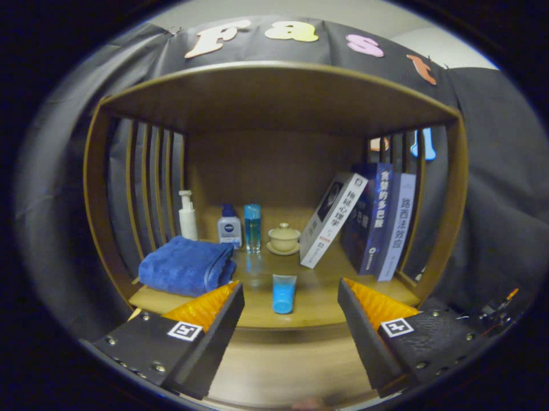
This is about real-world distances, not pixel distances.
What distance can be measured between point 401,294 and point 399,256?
0.301ft

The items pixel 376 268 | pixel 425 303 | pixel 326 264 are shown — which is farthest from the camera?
pixel 326 264

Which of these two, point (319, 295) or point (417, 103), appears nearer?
point (417, 103)

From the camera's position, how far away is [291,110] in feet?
1.026

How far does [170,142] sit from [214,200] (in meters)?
0.230

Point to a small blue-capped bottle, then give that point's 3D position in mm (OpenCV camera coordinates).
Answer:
[229, 226], at (-116, 62, 470)

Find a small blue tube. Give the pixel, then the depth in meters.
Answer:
[284,293], 0.263 meters

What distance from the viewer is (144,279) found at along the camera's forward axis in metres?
0.254

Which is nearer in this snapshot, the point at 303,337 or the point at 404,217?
the point at 303,337

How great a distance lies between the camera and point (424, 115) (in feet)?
0.670

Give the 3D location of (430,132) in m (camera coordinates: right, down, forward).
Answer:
(0.646, -0.373, 0.525)

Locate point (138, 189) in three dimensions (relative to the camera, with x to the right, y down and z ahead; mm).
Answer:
(-477, -68, 525)

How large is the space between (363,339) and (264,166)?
0.496 metres

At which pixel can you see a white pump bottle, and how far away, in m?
(187, 216), 0.428 m

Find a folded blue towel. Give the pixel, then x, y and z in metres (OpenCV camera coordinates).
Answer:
(186, 267), at (-0.154, 0.119, 0.281)

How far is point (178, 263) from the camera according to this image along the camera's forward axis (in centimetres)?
29.1

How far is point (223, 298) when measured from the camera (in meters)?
0.116

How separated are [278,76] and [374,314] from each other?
28.3cm

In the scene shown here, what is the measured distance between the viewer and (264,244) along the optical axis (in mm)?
524

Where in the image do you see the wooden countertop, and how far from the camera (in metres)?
(322,311), 0.250 metres

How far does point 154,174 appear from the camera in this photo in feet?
1.126

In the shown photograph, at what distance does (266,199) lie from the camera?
1.734 feet

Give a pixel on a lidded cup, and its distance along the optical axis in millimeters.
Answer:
(283, 238), 436 millimeters
